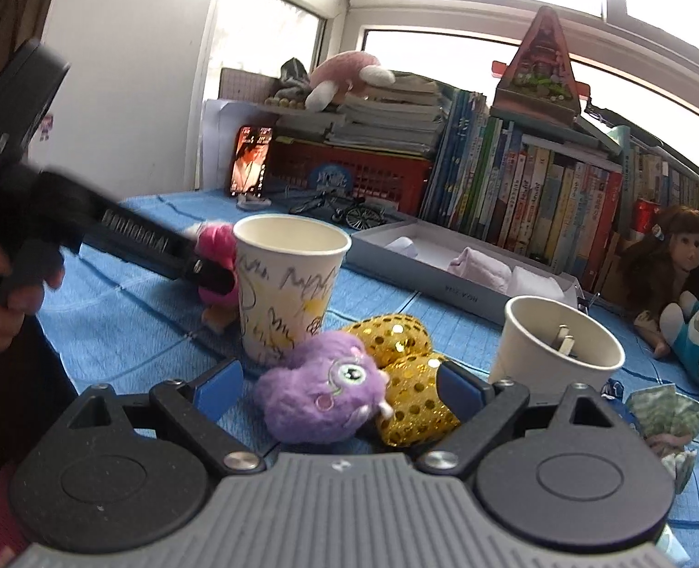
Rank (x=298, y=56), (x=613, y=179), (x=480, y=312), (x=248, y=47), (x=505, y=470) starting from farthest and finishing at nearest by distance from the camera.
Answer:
(x=298, y=56)
(x=248, y=47)
(x=613, y=179)
(x=480, y=312)
(x=505, y=470)

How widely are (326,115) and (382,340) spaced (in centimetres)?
52.7

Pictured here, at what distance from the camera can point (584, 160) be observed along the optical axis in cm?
48.2

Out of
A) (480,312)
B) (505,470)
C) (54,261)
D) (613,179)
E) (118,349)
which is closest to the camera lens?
(505,470)

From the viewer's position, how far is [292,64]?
70.4 centimetres

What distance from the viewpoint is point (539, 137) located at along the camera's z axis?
1.686ft

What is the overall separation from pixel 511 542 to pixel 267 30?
2.932 feet

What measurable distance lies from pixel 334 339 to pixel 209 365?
3.52 inches

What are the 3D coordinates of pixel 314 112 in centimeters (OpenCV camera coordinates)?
(-6.7, -33.2, 60.3)

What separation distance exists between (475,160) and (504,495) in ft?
2.027

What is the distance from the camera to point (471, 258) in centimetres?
35.4

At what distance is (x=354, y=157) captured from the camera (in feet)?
2.097

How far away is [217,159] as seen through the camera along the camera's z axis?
644 millimetres

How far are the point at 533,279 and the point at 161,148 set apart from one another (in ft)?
2.030

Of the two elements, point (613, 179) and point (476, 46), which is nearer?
point (613, 179)

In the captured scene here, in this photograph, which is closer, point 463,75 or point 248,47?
point 248,47

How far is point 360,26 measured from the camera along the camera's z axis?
768 mm

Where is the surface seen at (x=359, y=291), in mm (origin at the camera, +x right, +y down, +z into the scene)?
(10, 8, 356)

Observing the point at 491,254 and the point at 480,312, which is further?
the point at 491,254

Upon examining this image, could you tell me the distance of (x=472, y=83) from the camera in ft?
2.300

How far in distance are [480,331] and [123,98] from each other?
0.614 meters

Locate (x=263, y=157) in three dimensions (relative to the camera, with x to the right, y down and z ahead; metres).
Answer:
(-0.179, -0.266, 0.669)

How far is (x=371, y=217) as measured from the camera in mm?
611
